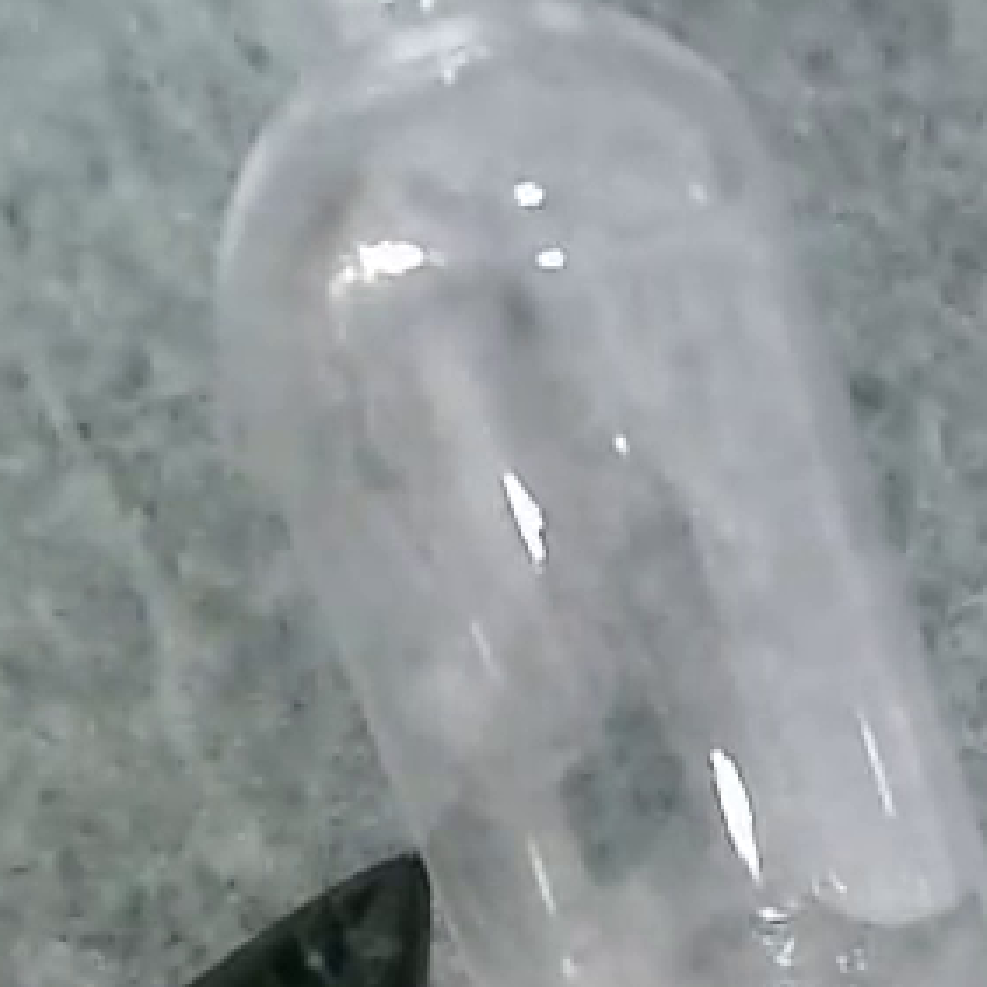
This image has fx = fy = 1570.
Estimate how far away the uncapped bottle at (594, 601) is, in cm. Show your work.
Actual span ≈ 5.1 cm
Edge pixels: (352, 674), (881, 515)
Span in the image = √((881 - 352)² + (674 - 515)²) = 552 px
Depth = focal length × actual span / span in the image = 1570 × 5.1 / 552 = 14.5 cm
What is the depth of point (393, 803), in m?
0.143
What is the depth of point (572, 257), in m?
0.129
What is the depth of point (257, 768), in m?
0.139
